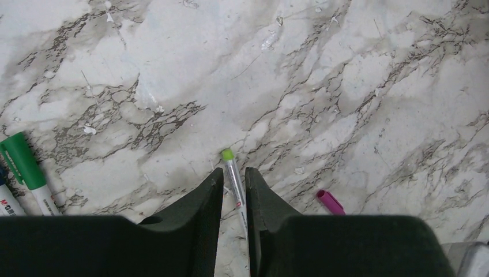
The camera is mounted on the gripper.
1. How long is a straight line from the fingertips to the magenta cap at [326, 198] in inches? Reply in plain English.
Distance from the fingertips to the magenta cap at [326, 198]: 6.1 in.
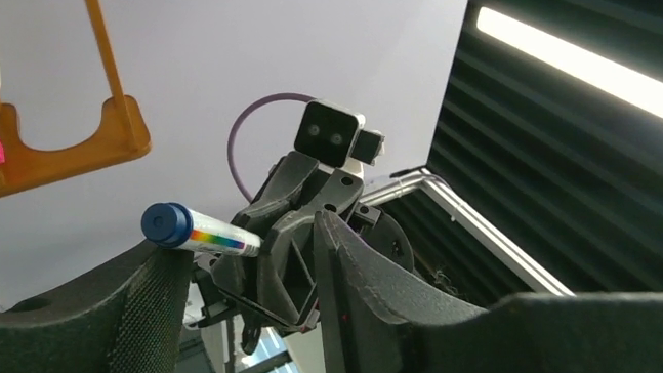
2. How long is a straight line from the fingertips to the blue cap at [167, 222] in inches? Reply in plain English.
Distance from the fingertips to the blue cap at [167, 222]: 2.0 in.
